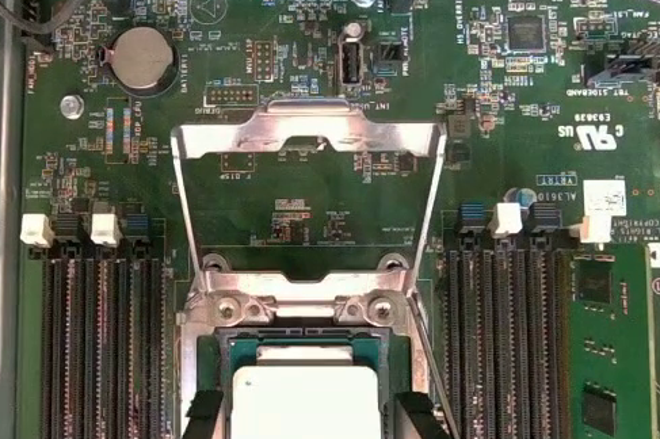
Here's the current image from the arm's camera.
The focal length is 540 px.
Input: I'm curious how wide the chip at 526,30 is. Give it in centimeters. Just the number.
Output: 1.2
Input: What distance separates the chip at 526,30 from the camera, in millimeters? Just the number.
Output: 171
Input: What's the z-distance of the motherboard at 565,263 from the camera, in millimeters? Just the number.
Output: 157
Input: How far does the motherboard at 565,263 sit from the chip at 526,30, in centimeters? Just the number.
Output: 7.4
